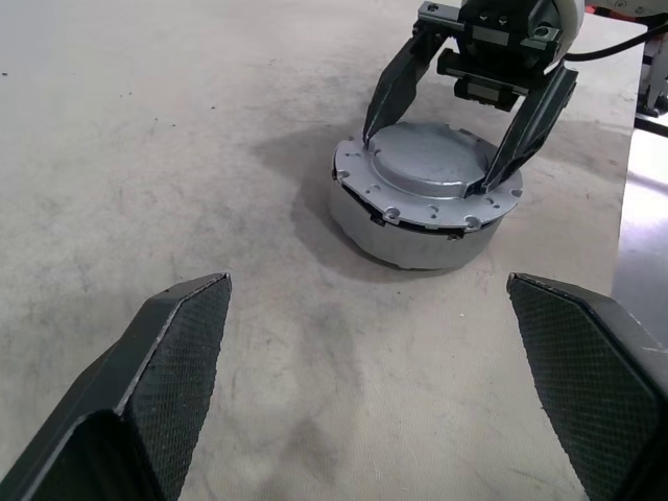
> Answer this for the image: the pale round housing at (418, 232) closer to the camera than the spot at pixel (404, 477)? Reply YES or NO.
NO
